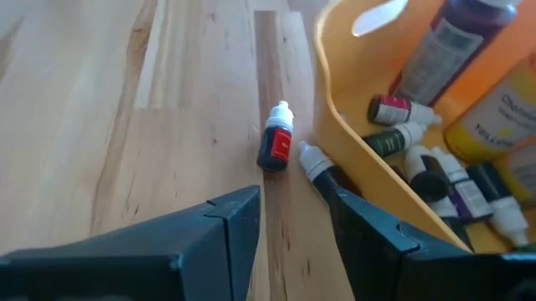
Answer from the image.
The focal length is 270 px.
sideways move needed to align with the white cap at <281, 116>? Left: 0.5 centimeters
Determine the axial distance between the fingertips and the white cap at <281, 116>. ~7.3 centimeters
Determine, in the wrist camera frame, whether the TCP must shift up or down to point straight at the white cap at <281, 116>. Up
